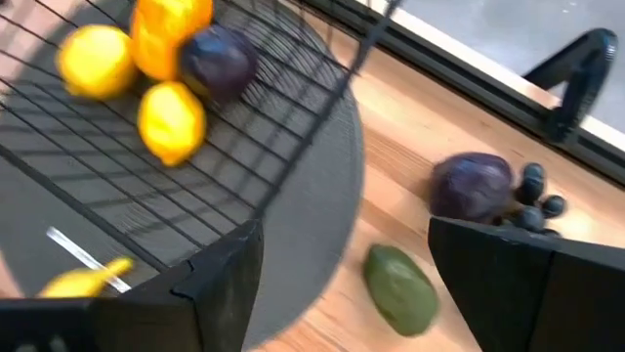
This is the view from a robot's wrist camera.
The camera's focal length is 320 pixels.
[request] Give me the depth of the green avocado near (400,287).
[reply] I'd estimate 23.4 centimetres.
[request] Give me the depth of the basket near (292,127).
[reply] I'd estimate 29.6 centimetres.
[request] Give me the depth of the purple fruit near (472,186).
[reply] I'd estimate 22.6 centimetres.
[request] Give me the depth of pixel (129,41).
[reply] I'd estimate 28.9 centimetres.
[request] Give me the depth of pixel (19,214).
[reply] I'd estimate 30.8 centimetres.
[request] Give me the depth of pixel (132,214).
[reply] I'd estimate 30.1 centimetres.
